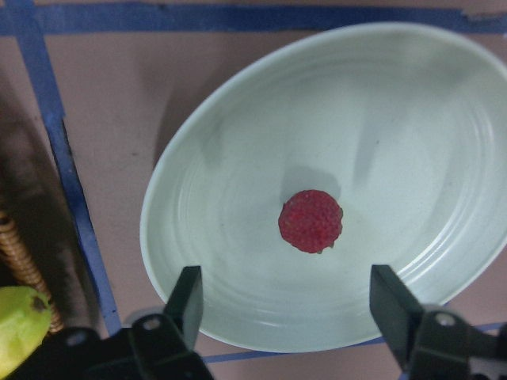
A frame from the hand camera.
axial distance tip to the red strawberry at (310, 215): 3.5 cm
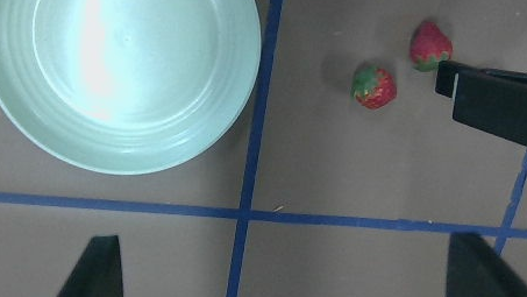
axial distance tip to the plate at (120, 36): 25.4 cm
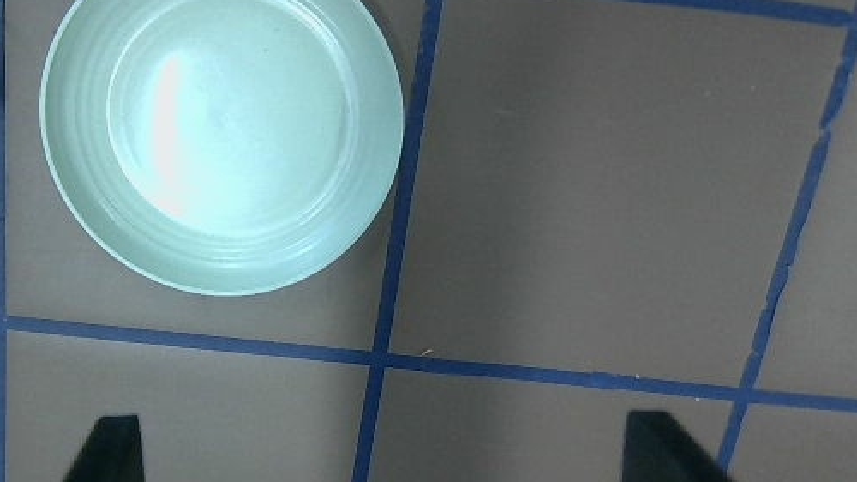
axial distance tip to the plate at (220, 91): 30.5 cm
